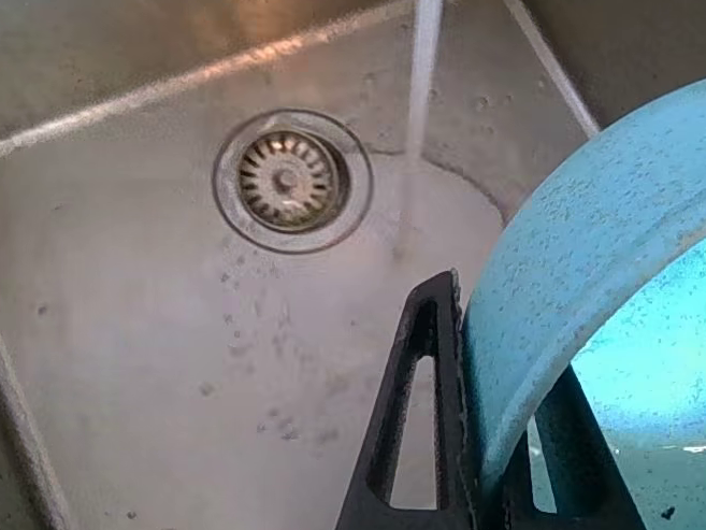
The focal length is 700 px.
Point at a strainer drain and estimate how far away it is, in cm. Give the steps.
Location: (291, 172)
Edges: (214, 181), (370, 181)
Size in the image = 370 - 214 = 156 px
Actual size ≈ 11.6 cm
Depth = focal length × actual size / size in the image = 700 × 11.6 / 156 = 52.1 cm
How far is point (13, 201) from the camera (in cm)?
49.7
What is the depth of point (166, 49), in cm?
50.3
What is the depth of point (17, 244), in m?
0.49
